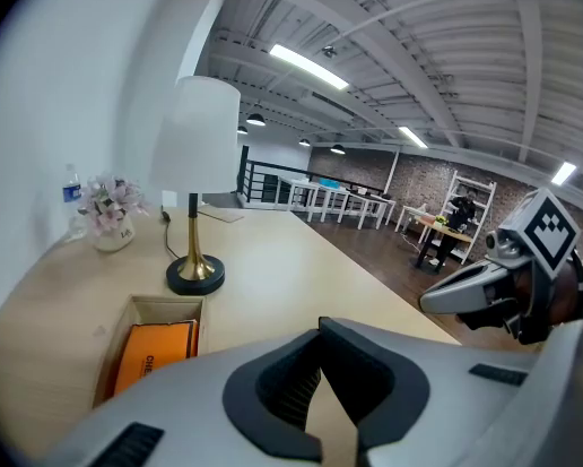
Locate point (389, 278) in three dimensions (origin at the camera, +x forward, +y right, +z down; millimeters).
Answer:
(1910, 1238, 587)

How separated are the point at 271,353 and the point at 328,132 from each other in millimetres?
6356

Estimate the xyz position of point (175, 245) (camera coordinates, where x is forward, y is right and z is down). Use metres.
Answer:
(0.463, -0.340, 0.035)

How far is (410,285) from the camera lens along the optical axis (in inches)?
71.25

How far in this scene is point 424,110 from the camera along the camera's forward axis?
7.994 ft

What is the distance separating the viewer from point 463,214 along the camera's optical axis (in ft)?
6.06

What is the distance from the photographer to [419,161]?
13.231 ft

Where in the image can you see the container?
(159, 310)

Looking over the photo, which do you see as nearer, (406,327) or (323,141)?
(406,327)

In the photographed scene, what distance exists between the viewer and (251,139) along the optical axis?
5.29m

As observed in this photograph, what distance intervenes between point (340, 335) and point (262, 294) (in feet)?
1.00

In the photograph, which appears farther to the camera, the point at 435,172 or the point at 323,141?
the point at 323,141

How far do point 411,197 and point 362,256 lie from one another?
3.47 meters

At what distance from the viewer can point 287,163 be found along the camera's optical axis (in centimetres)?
543.8

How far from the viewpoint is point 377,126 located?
371.3 cm

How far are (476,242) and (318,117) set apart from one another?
5.59 metres

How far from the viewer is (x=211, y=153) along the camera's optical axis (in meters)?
0.23

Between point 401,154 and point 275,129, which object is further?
point 275,129
